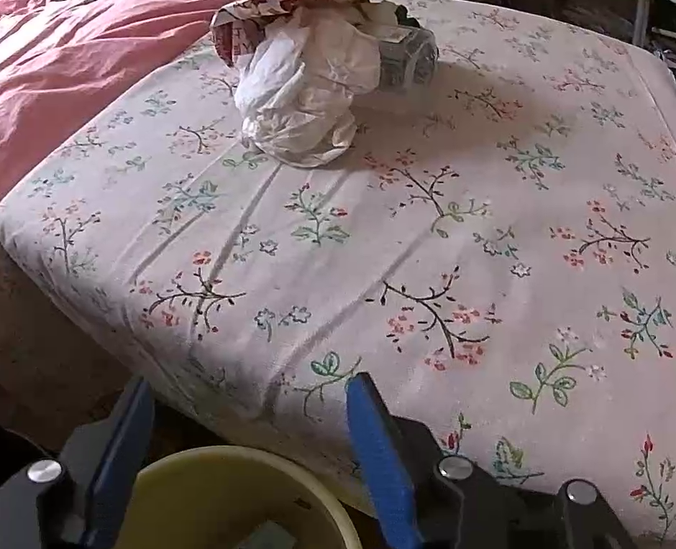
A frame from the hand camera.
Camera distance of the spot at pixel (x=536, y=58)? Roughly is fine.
Estimated at 36 cm.
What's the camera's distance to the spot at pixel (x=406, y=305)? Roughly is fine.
Looks like 19 cm.
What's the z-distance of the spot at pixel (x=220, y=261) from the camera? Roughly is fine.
It's about 22 cm away.
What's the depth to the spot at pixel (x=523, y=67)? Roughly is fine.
Around 35 cm.
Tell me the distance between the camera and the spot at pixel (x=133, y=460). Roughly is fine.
Approximately 9 cm.
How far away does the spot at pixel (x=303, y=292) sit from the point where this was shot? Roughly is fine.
Roughly 20 cm from the viewpoint.
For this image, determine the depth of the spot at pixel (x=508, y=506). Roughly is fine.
The camera is 7 cm from the spot at pixel (x=508, y=506).
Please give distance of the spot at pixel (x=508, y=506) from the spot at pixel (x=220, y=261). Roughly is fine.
Best guess: 18 cm.
